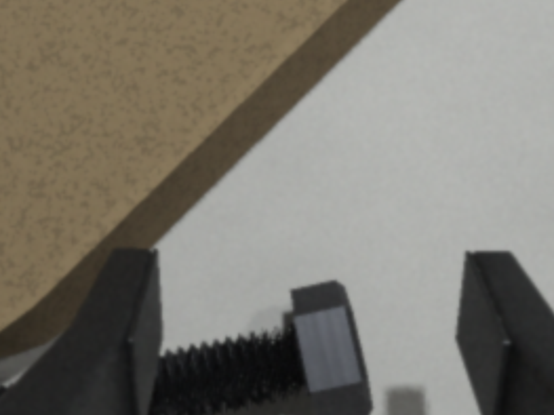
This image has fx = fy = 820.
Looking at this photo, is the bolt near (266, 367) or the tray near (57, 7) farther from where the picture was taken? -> The tray is the farther one.
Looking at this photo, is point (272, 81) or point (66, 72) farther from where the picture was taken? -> Point (66, 72) is the farther one.
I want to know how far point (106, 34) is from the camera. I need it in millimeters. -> It's about 201 millimeters away.
